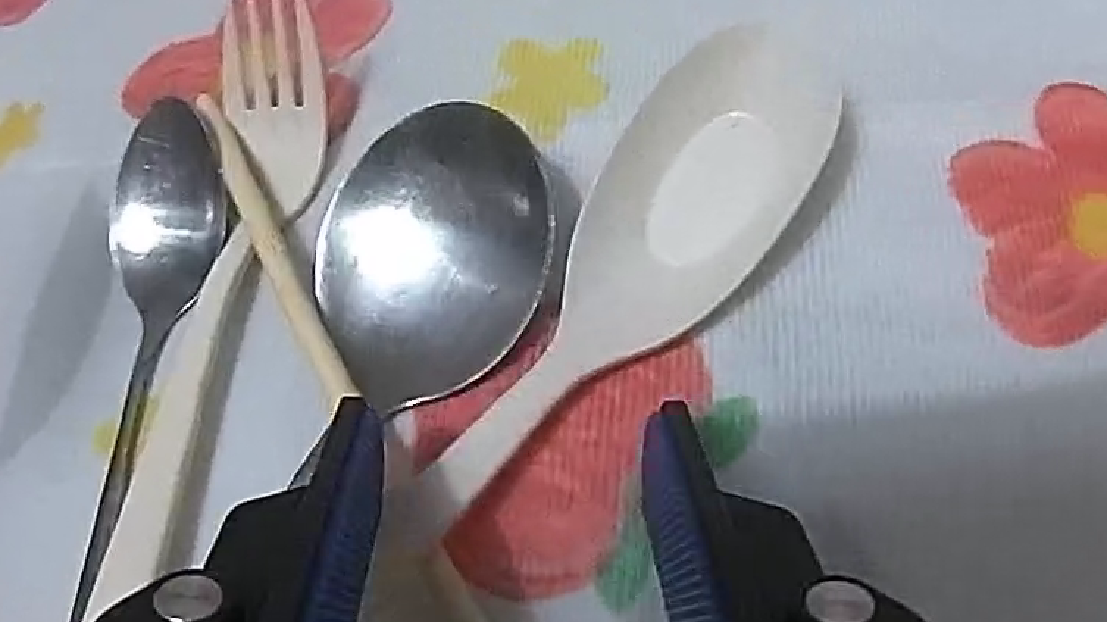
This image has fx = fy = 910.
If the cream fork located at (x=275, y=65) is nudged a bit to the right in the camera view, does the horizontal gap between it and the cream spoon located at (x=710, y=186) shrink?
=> yes
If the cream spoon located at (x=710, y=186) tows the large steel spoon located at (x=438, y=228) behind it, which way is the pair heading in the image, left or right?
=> right
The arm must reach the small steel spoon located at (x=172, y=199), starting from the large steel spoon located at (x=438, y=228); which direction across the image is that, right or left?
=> left
